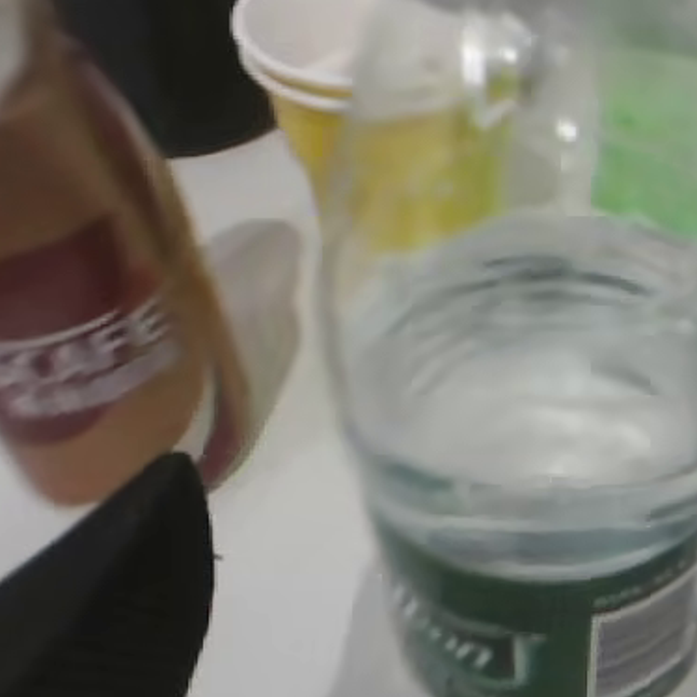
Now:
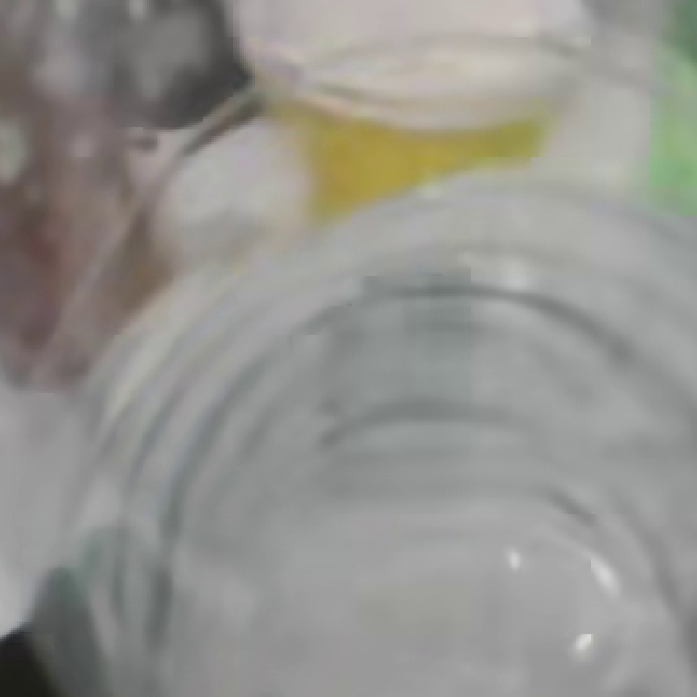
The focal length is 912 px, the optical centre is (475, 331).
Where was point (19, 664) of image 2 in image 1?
on the gripper
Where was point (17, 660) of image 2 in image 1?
on the gripper
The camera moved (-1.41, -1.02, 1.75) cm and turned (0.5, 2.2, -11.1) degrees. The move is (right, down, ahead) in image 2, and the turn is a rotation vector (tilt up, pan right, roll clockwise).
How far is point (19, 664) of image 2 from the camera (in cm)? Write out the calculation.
Match in image 1: it moves with the camera, so can't triangulate
Depth ≈ 7.4 cm
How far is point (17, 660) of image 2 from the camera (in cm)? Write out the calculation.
Match in image 1: it moves with the camera, so can't triangulate
Depth ≈ 7.5 cm
